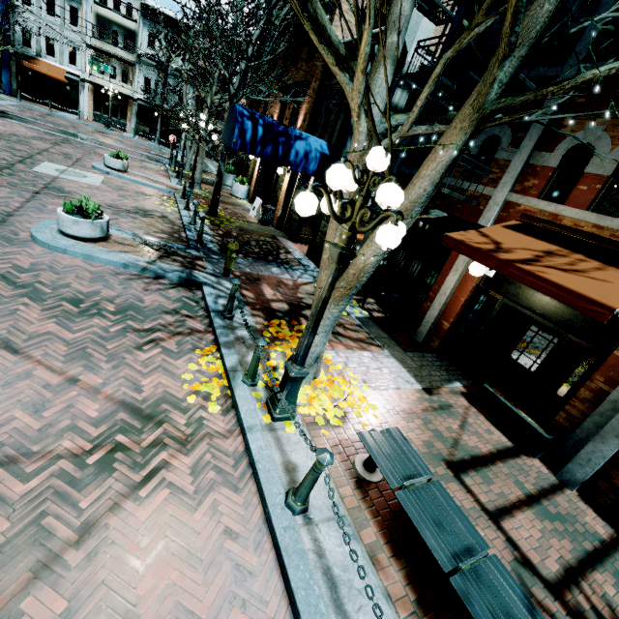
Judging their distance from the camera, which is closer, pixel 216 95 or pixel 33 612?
pixel 33 612

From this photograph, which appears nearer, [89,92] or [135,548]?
[135,548]

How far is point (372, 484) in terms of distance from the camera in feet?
13.4

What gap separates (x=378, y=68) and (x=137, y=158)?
22654mm

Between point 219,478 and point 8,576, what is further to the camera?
point 219,478

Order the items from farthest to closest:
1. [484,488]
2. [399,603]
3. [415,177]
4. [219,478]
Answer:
1. [484,488]
2. [415,177]
3. [219,478]
4. [399,603]

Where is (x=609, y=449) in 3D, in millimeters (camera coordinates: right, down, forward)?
(4772, 2221, 4918)

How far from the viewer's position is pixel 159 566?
8.95 feet

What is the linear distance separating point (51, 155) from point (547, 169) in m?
19.0

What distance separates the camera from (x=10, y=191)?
29.3ft

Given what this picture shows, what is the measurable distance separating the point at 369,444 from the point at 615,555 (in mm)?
4040

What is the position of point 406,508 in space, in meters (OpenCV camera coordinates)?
(1.02, 2.08, 3.24)

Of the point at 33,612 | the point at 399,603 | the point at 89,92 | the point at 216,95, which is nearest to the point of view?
the point at 33,612

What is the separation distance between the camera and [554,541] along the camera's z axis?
4.24 metres

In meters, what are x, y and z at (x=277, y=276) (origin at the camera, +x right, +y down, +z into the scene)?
(-1.01, -1.04, 9.64)

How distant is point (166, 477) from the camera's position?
3.41 metres

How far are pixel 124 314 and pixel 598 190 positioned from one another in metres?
9.11

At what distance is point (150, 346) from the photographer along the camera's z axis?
5.16 meters

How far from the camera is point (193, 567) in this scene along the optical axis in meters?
2.81

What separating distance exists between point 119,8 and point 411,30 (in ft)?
114

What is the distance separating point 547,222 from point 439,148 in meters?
4.42

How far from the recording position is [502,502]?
455 cm

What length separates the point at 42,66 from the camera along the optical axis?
27172 mm
